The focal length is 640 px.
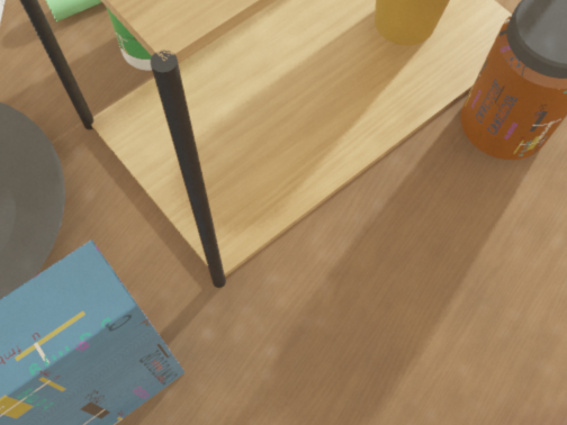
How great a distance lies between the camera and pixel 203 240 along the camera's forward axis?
1.289ft

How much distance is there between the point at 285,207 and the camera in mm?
503

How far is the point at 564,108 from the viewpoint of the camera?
460 millimetres

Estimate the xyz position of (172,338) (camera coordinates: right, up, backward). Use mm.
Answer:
(-81, -93, -465)

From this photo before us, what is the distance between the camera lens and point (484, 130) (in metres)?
0.51

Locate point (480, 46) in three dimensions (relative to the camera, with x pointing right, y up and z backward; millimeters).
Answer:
(173, 146, -569)

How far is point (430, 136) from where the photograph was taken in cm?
53.8

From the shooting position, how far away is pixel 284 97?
545 millimetres

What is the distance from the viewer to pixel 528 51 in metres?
0.42

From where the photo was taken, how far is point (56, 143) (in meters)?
0.53

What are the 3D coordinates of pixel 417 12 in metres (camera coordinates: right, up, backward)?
(0.109, 0.162, -0.523)

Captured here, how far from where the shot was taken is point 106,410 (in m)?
0.40
